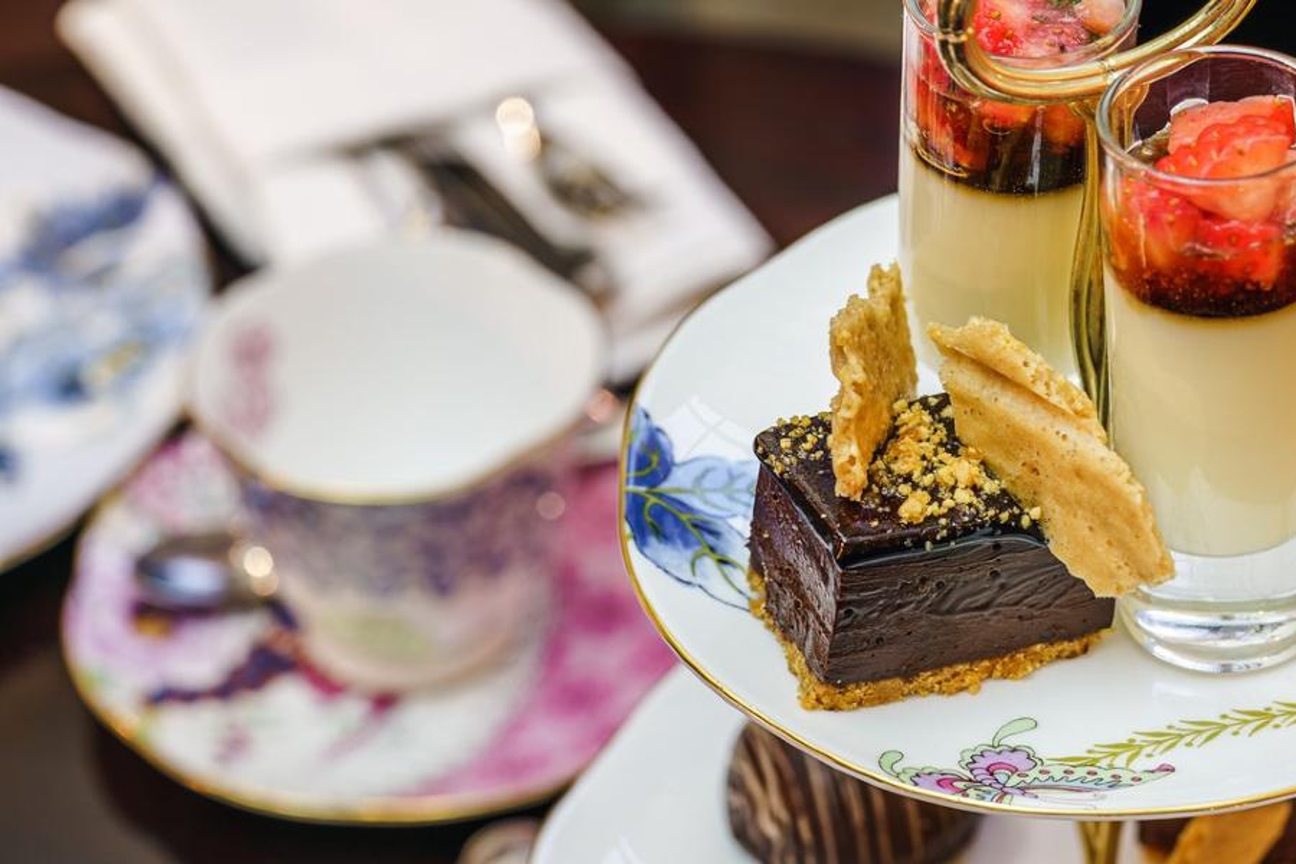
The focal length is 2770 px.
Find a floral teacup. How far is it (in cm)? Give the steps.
Position in the image: (401, 447)
Endpoints: (395, 689), (405, 239)
Apparent size = sqrt((405 - 395)^2 + (689 - 239)^2) = 450 px
Real size: about 11.2 cm
Distance from the camera = focal length * real size / apparent size = 2770 * 11.2 / 450 = 68.9 cm
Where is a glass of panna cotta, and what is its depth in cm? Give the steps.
Position in the image: (1227, 346)
Endpoints: (1211, 51), (1237, 667)
Apparent size = sqrt((1237 - 1211)^2 + (667 - 51)^2) = 617 px
Real size: about 9.1 cm
Distance from the camera = focal length * real size / apparent size = 2770 * 9.1 / 617 = 40.9 cm
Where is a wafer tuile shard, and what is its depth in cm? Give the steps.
Position in the image: (1053, 457)
Endpoints: (939, 326), (1146, 581)
Apparent size = sqrt((1146 - 939)^2 + (581 - 326)^2) = 328 px
Real size: about 4.9 cm
Distance from the camera = focal length * real size / apparent size = 2770 * 4.9 / 328 = 41.4 cm
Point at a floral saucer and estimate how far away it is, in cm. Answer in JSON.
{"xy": [1070, 702], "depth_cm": 43.3}
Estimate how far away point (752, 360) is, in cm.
48.5
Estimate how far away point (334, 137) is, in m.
0.808
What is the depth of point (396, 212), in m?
0.786
